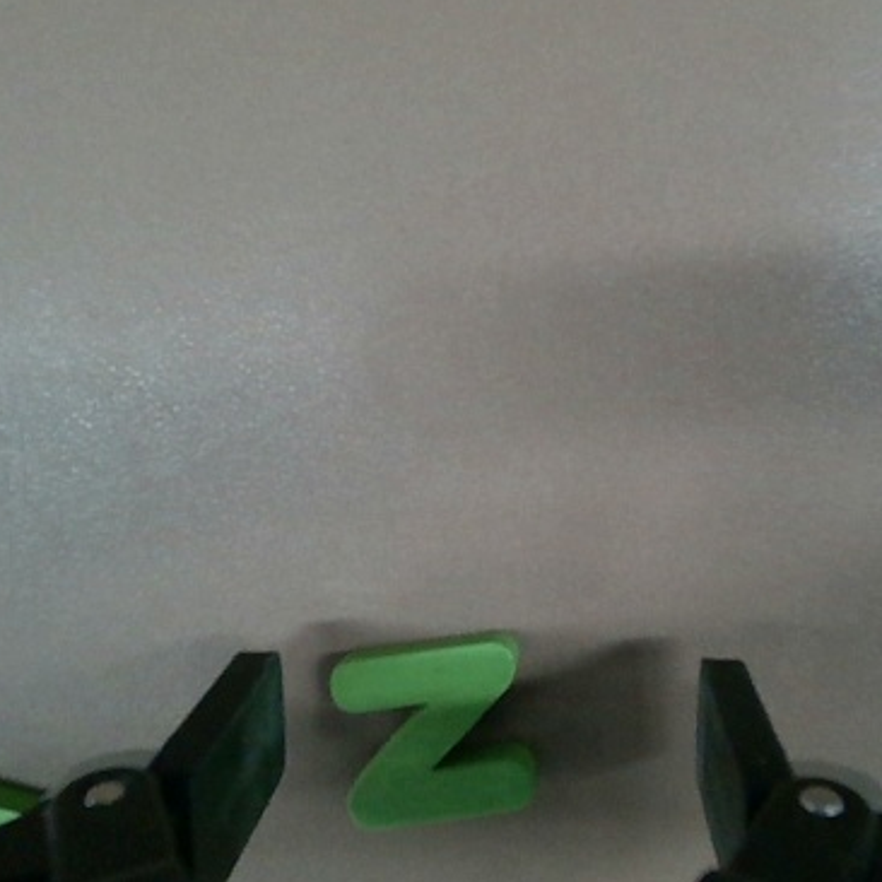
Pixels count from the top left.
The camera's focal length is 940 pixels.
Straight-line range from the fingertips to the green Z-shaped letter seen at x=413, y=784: 1.6 centimetres.
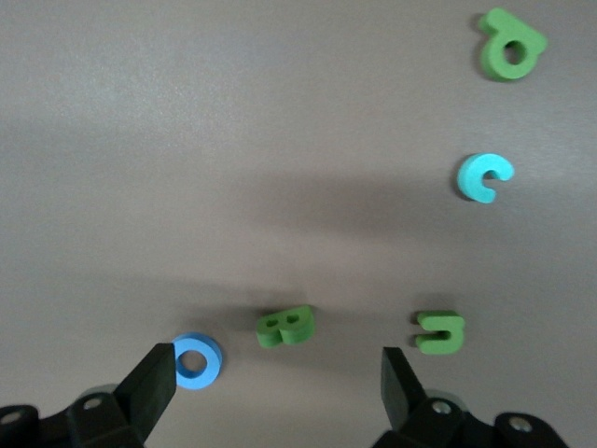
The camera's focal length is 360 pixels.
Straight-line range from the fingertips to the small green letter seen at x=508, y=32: 19.1 centimetres.
